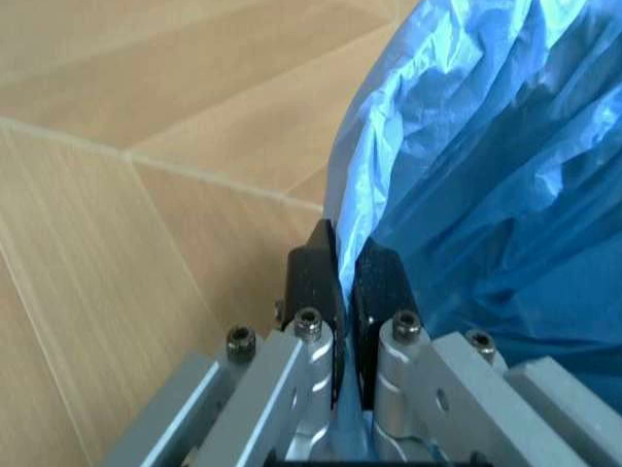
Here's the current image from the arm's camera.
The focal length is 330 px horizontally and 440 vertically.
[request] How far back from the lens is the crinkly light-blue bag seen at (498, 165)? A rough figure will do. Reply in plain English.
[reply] It's roughly 195 mm from the lens.
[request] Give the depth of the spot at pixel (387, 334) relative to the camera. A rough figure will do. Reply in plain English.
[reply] The depth is 90 mm.
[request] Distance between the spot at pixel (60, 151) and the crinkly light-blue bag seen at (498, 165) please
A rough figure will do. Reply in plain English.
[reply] They're about 468 mm apart.
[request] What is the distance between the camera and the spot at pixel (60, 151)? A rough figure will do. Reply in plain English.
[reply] Roughly 406 mm.
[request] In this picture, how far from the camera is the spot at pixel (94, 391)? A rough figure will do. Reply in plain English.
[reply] It's 317 mm away.
